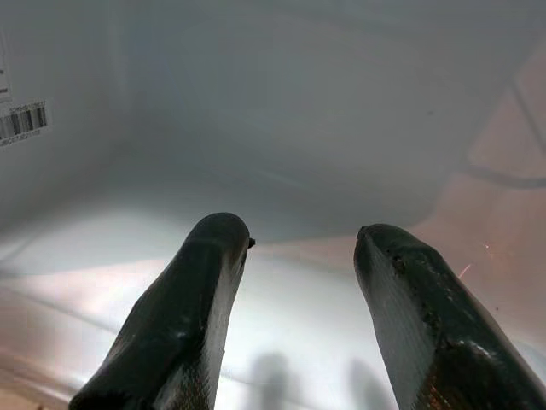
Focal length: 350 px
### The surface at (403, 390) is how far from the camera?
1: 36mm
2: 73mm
2

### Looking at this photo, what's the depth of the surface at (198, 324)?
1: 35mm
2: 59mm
2

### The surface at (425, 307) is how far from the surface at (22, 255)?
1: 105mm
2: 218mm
2

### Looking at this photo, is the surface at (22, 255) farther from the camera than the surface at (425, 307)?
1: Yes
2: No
1

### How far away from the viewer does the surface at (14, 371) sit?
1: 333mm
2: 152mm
2

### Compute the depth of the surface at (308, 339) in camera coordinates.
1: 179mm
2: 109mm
1

